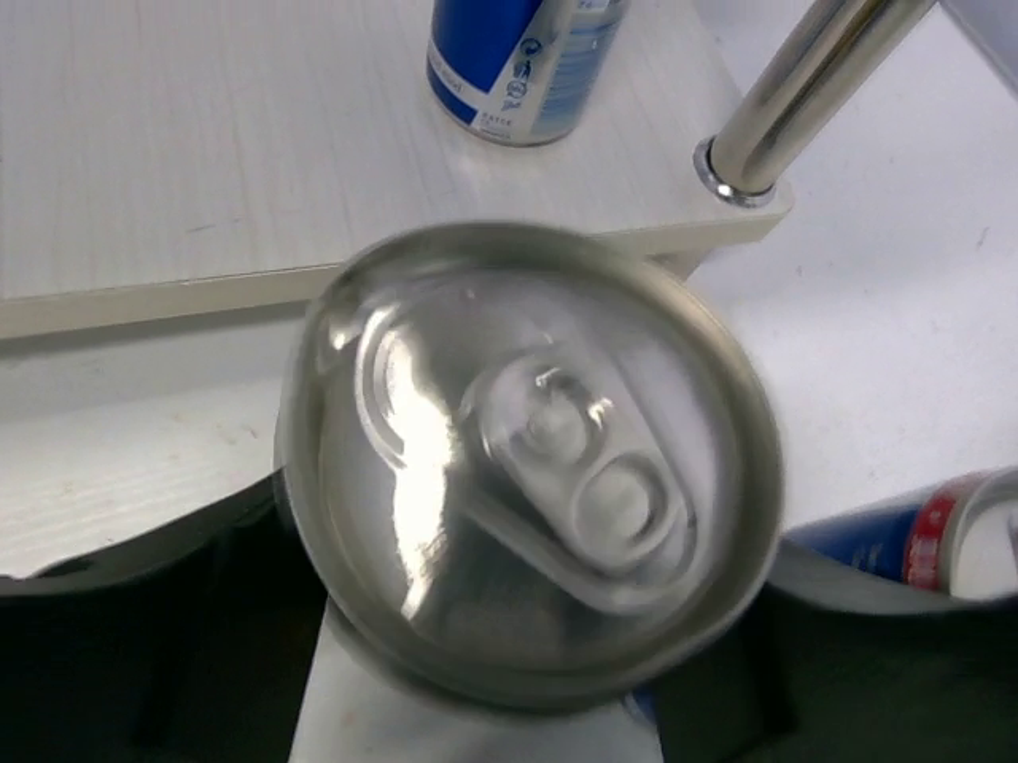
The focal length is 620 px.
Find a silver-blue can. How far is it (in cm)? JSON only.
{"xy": [514, 64], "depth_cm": 16.5}
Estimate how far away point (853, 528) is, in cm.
11.5
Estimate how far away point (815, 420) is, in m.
0.262
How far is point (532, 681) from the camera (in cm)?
6.1
